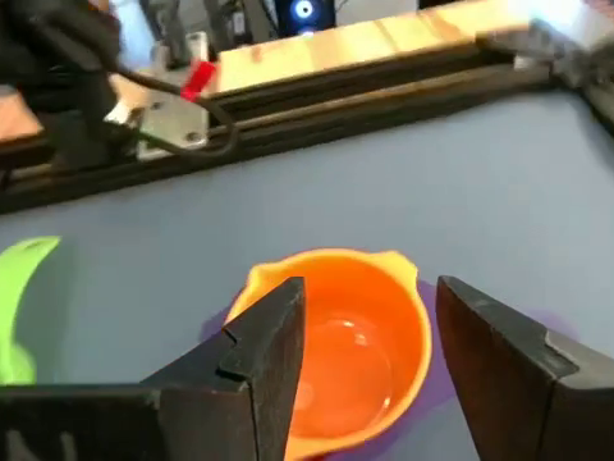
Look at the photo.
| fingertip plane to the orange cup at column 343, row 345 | 2.6 inches |
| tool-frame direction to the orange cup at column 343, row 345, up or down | down |
